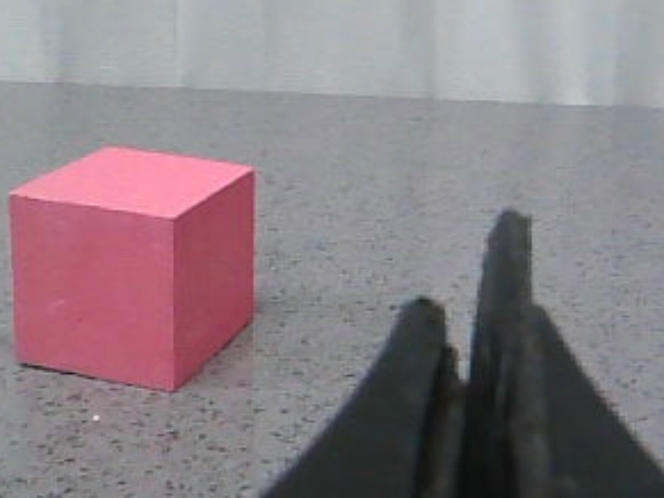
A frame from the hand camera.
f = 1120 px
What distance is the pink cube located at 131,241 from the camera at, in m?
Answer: About 0.358m from the camera.
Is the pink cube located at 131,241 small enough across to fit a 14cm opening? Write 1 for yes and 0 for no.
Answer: 1
